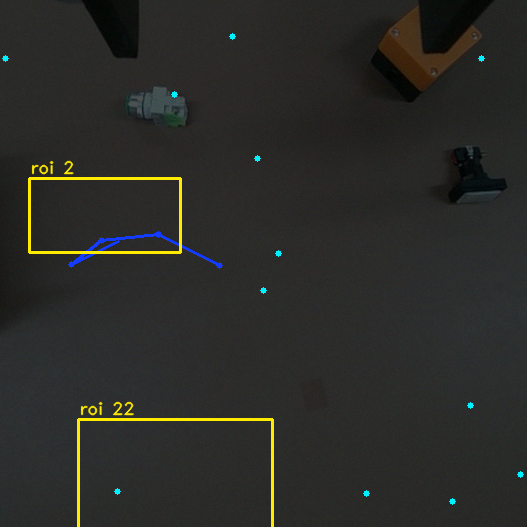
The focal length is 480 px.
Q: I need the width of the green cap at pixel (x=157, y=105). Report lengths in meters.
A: 0.043
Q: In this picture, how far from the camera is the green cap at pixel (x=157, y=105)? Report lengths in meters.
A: 0.501
